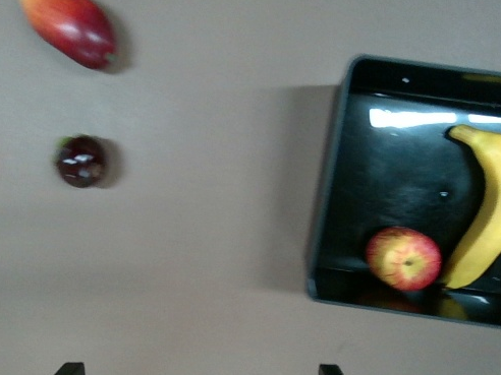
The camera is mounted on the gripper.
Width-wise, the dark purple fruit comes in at 5.6 cm.
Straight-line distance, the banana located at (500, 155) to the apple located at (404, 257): 15.4 cm.
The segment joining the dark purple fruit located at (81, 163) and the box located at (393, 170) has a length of 36.4 cm.
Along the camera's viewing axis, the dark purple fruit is 44.5 cm out.
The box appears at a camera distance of 47.0 cm.
